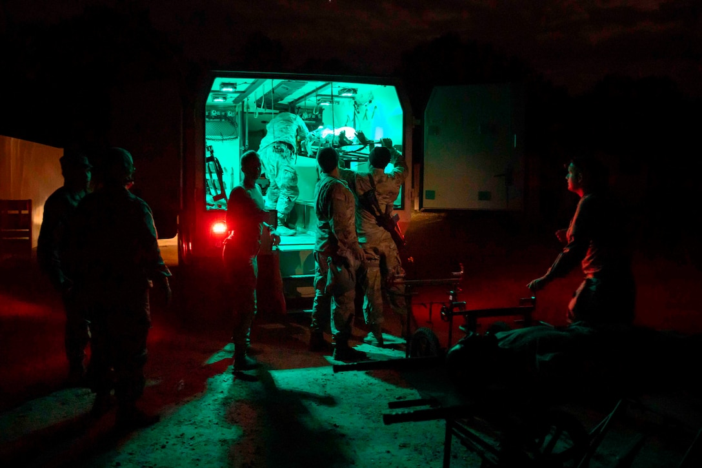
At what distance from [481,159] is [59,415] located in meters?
4.79

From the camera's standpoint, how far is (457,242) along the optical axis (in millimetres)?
14836

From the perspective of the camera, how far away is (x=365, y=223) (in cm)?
580

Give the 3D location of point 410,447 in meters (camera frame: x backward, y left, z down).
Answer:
(-3.40, -0.37, 1.31)

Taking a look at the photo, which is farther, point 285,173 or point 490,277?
point 490,277

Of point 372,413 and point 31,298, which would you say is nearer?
point 372,413

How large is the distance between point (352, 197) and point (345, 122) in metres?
4.02

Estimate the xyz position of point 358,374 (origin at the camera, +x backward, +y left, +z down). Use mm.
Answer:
(-4730, -64, 1201)

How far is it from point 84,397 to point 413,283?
2.64 meters

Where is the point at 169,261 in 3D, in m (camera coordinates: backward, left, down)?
(-12.35, 4.07, 0.62)

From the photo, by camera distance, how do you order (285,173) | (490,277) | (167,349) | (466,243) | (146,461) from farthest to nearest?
1. (466,243)
2. (490,277)
3. (285,173)
4. (167,349)
5. (146,461)

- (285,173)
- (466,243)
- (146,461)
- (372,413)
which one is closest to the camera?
(146,461)

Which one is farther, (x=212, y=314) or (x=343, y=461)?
(x=212, y=314)

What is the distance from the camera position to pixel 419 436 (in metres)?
3.55

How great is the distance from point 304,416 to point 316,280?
6.06 feet

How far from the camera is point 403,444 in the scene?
11.3 ft

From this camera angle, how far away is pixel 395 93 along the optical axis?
7.39 m

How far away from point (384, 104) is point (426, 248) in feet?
21.1

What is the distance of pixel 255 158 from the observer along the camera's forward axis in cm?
480

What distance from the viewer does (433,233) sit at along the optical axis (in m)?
15.9

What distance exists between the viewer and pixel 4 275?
34.1 ft

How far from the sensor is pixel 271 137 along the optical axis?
7.65m

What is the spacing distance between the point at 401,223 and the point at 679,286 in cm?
540
